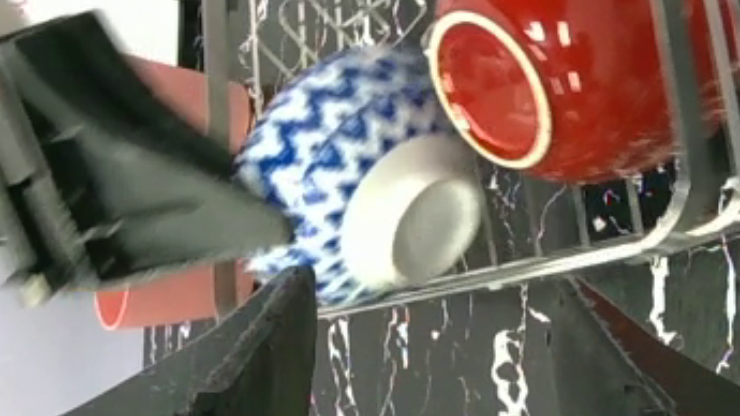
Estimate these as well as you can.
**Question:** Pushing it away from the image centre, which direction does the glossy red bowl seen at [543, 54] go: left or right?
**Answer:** right

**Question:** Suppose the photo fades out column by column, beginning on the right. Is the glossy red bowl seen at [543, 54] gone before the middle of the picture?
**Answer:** yes

